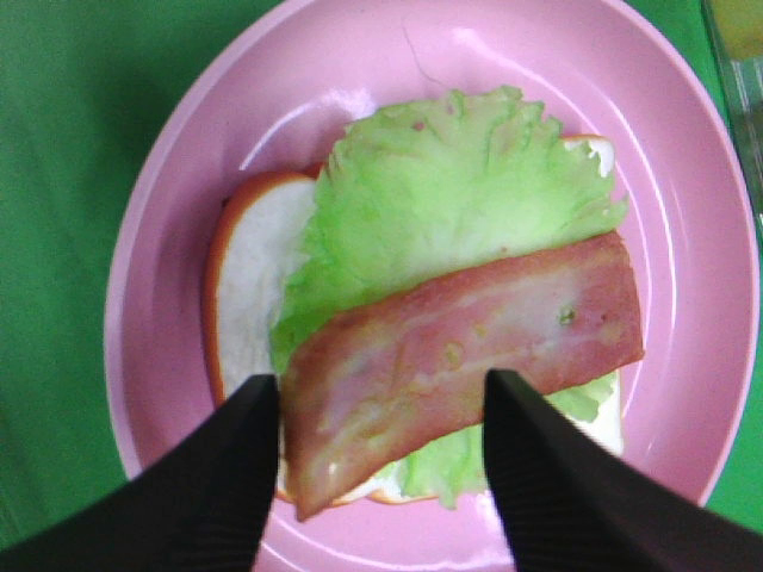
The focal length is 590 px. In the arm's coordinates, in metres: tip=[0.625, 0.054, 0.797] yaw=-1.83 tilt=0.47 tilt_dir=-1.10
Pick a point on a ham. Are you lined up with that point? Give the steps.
Ham: at (388, 378)
Spot straight below the gripper: (338, 382)
Gap right in the picture ≈ 0.015 m
Gap up in the picture ≈ -0.001 m
Picture right, in the arm's axes = (cos(yaw), sin(yaw)) = (cos(-1.83), sin(-1.83)) = (-0.256, -0.967)
Picture up, in the arm's axes = (-sin(yaw), cos(yaw)) = (0.967, -0.256)
Move = gap right × picture right + gap up × picture up = 0.015 × (-0.256, -0.967) + (-0.001) × (0.967, -0.256) = (-0.005, -0.014) m
New position = tip + move = (0.625, 0.054) + (-0.005, -0.014) = (0.620, 0.040) m
Distance to move = √((-0.005)² + (-0.014)²) = 0.015 m
Lined up (within 0.02 m)? 0.015 < 0.02, so yes
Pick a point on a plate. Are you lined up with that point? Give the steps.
Plate: at (314, 66)
Spot straight below the gripper: (338, 382)
Gap right in the picture ≈ -0.001 m
Gap up in the picture ≈ 0.082 m
Picture right, in the arm's axes = (cos(yaw), sin(yaw)) = (cos(-1.83), sin(-1.83)) = (-0.256, -0.967)
Picture up, in the arm's axes = (-sin(yaw), cos(yaw)) = (0.967, -0.256)
Move = gap right × picture right + gap up × picture up = -0.001 × (-0.256, -0.967) + 0.082 × (0.967, -0.256) = (0.080, -0.020) m
New position = tip + move = (0.625, 0.054) + (0.080, -0.020) = (0.705, 0.034) m
Distance to move = √(0.080² + (-0.020)²) = 0.082 m
Lined up (within 0.02 m)? 0.082 ≥ 0.02, so no
